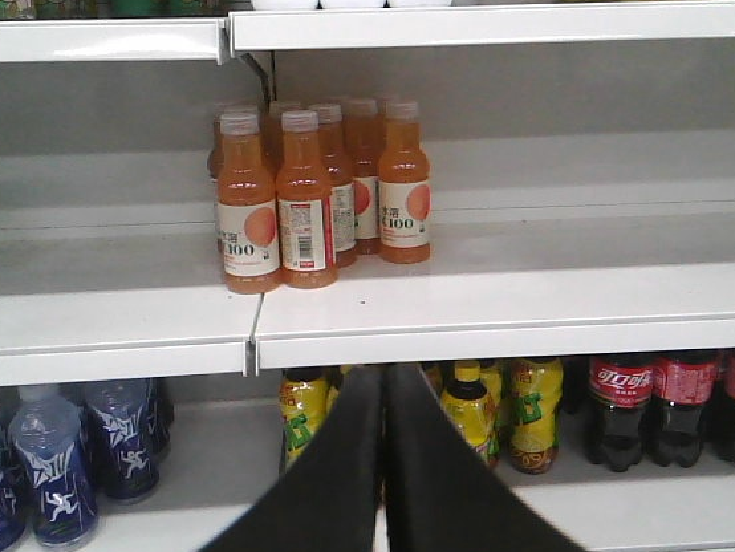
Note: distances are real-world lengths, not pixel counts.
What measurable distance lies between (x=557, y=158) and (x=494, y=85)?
0.144m

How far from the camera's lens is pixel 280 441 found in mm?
989

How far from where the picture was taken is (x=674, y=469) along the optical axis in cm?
90.1

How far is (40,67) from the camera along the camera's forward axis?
860 millimetres

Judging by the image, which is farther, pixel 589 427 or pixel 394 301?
pixel 589 427

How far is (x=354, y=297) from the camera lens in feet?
2.403

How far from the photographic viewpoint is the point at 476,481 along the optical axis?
8.1 cm

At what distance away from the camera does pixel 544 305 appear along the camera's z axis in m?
0.702

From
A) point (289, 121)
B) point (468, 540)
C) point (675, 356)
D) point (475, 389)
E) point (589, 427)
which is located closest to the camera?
point (468, 540)

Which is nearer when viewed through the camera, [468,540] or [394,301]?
[468,540]

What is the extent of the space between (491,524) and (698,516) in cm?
89.2

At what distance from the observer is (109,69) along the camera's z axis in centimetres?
87.7

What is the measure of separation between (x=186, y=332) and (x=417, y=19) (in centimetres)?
37.2

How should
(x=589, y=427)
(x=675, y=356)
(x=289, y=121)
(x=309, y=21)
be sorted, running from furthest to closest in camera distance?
(x=589, y=427) → (x=675, y=356) → (x=289, y=121) → (x=309, y=21)

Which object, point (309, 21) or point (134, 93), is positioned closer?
point (309, 21)

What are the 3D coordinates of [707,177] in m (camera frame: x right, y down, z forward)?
(0.504, -0.147, 0.967)

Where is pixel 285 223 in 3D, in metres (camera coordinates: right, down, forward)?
(-0.091, -0.058, 0.733)

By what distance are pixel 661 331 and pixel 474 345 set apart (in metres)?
0.191

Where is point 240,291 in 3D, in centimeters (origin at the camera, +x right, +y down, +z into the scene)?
(-14.4, 1.7, 74.9)

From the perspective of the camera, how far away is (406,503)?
0.259 feet

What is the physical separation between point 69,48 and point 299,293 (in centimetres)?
33.8

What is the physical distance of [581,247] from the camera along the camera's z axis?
34.00 inches

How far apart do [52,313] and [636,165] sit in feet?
2.608
